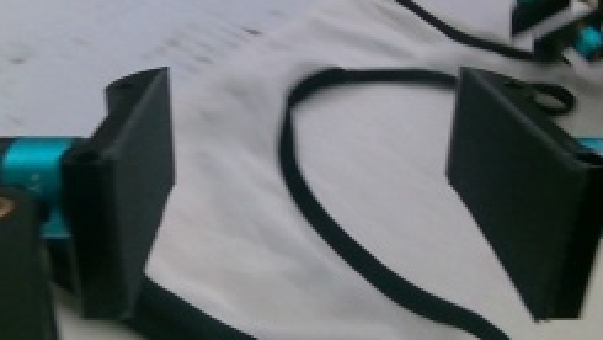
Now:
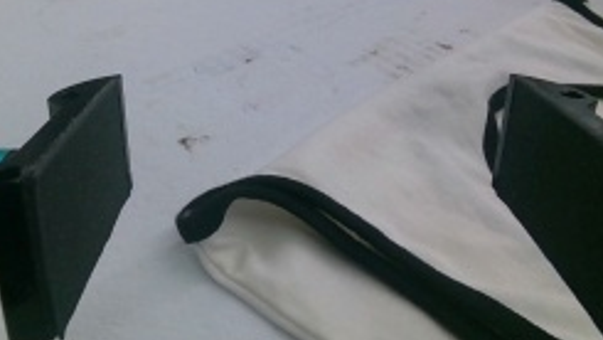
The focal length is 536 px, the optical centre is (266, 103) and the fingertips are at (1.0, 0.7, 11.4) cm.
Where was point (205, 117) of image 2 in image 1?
out of view
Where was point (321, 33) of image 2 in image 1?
[114, 21]
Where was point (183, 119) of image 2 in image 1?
out of view
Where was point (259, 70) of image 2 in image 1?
[31, 72]
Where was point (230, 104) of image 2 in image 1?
out of view
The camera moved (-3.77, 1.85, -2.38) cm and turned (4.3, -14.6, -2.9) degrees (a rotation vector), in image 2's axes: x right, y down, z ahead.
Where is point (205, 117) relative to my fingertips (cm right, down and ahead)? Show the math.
In image 1: out of view, so can't triangulate
Depth ≈ 24.0 cm
Right of the camera = (x - centre x) * depth / focal length = (205 - 266) * 24.0 / 536 = -2.7 cm
Down from the camera = (y - centre y) * depth / focal length = (117 - 103) * 24.0 / 536 = 0.6 cm
Offset = (right, down, depth) - fingertips = (-2.7, 0.6, 24.0) - (1.0, 0.7, 11.4) = (-3.7, -0.1, 12.6) cm
Between the fingers? no
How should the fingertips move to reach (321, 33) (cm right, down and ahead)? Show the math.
In image 1: (114, 21)
Lens distortion: small
With the camera's turn undone = (114, 21) rotated by (-4.3, 14.6, 2.9) degrees = (258, 60)
Parallax in x = 258 - 321 = -63 px
Pixels from centre = 258 - 266 = -8 px
Depth = (focal length * move right - pixels from centre * move ahead) / parallax = (536 * (-3.77) - (-8) * (-2.38)) / (-63) = (-2020.72 - 19.04) / (-63) = -2039.76 / (-63) = 32.4 cm
Right of the camera = (x - centre x) * depth / focal length = (321 - 266) * 32.4 / 536 = 3.3 cm
Down from the camera = (y - centre y) * depth / focal length = (33 - 103) * 32.4 / 536 = -4.2 cm
Offset = (right, down, depth) - fingertips = (3.3, -4.2, 32.4) - (1.0, 0.7, 11.4) = (2.3, -4.9, 21.0) cm
Between the fingers? no
